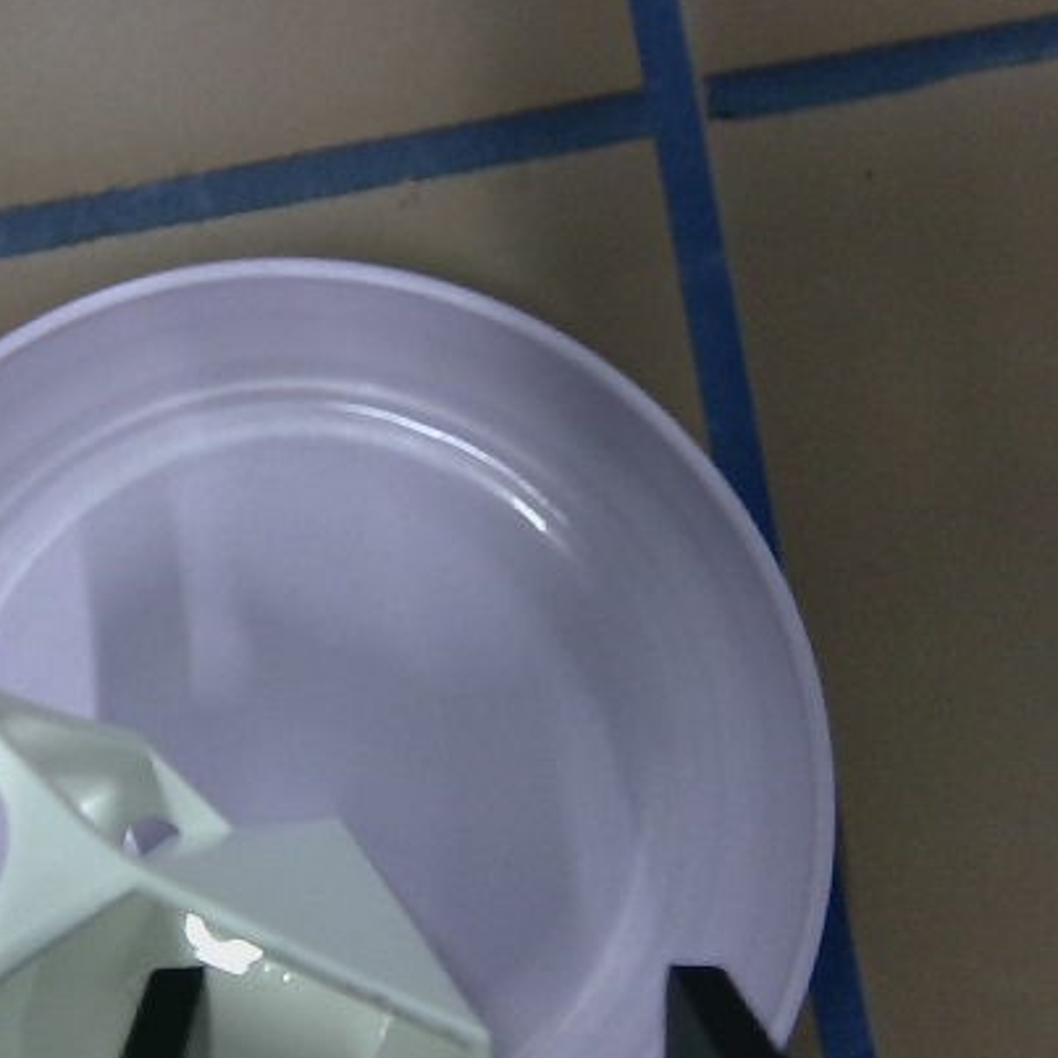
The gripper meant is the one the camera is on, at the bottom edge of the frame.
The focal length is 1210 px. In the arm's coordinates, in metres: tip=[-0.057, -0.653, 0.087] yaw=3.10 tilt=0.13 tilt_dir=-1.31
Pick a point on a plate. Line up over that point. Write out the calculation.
Plate: at (326, 526)
Spot straight below the gripper: (433, 878)
Offset right in the picture ≈ -0.020 m
Offset up in the picture ≈ 0.069 m
Picture right, in the arm's axes = (cos(yaw), sin(yaw)) = (cos(3.10), sin(3.10)) = (-0.999, 0.042)
Picture up, in the arm's axes = (-sin(yaw), cos(yaw)) = (-0.042, -0.999)
Move = offset right · picture right + offset up · picture up = -0.020 · (-0.999, 0.042) + 0.069 · (-0.042, -0.999) = (0.017, -0.070) m
Target = tip + move = (-0.057, -0.653) + (0.017, -0.070) = (-0.040, -0.723) m
Distance to move = √(0.017² + (-0.070)²) = 0.072 m
Lined up before moving (within 0.02 m)? 0.072 ≥ 0.02, so no
